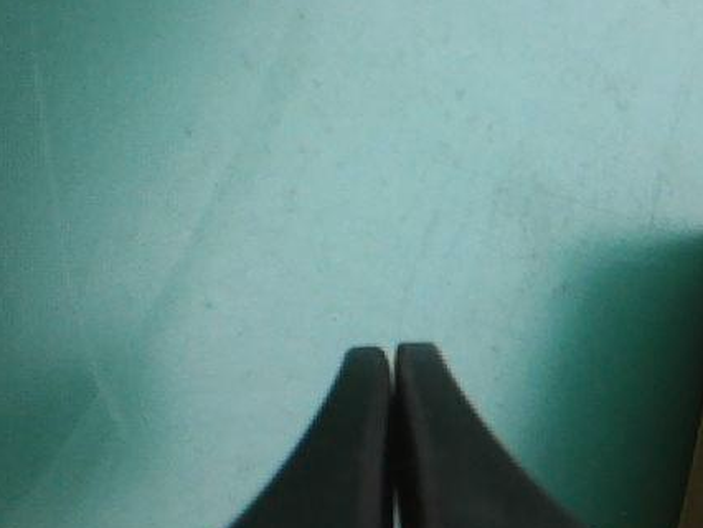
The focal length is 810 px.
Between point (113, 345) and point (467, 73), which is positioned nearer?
point (113, 345)

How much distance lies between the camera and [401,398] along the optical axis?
0.10 m

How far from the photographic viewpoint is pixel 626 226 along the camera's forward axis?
313 mm

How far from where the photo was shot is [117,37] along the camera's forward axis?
9.36 inches

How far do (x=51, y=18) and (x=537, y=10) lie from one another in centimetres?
17.5

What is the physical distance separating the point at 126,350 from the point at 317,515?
0.17 meters

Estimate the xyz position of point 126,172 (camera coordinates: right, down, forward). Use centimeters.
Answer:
(-6.4, -2.6, 23.5)

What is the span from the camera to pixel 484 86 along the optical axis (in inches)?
11.47

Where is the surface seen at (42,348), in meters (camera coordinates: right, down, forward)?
(-0.081, 0.022, 0.223)

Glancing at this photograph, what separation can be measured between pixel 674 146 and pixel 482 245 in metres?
0.11

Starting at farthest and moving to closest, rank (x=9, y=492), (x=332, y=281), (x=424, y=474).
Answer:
(x=332, y=281)
(x=9, y=492)
(x=424, y=474)

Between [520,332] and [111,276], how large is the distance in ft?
0.46

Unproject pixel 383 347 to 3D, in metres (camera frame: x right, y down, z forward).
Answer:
(0.010, 0.027, 0.265)

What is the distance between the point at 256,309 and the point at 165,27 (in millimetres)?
89

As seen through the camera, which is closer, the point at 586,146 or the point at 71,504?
the point at 71,504

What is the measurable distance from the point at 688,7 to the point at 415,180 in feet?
0.54

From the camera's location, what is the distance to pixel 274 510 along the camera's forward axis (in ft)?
0.26

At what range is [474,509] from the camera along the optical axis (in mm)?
77

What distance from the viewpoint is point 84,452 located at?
225mm

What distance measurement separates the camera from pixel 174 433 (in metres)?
0.23

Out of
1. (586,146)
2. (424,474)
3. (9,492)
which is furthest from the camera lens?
(586,146)

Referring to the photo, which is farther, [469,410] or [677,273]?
[677,273]

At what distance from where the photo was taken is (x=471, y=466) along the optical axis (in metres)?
0.09
